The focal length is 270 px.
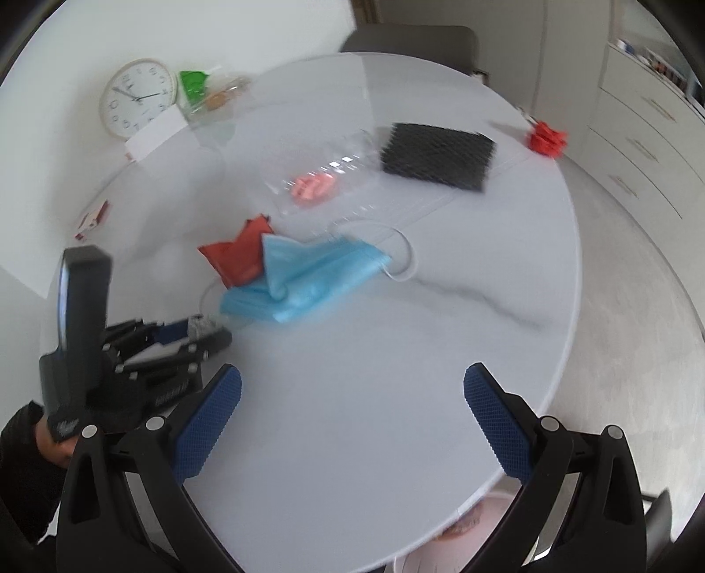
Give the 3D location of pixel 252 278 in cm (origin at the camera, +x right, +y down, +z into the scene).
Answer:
(-8.9, -1.1, 23.1)

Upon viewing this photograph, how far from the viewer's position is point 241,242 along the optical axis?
219mm

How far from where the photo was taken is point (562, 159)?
119.4 centimetres

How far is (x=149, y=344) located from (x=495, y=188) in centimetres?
36.7

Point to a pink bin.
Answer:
[467, 529]

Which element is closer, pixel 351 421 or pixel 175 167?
pixel 351 421

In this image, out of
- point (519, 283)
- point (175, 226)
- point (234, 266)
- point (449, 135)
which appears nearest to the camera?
point (519, 283)

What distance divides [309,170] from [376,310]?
0.206m

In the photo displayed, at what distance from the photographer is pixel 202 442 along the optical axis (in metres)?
0.070

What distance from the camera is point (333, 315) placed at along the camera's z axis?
218 millimetres

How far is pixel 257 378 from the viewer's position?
20.4 cm

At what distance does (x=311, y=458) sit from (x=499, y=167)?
0.349 metres

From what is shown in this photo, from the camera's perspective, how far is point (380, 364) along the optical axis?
19.3 cm

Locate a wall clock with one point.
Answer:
(137,98)

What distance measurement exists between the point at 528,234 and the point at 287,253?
0.221 meters

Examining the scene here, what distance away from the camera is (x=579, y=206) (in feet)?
3.392

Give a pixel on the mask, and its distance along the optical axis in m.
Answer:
(308, 277), 0.201 m

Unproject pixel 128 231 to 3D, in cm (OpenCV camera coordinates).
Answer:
(-40.6, -10.8, 36.0)

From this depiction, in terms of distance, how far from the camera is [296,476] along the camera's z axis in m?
0.163
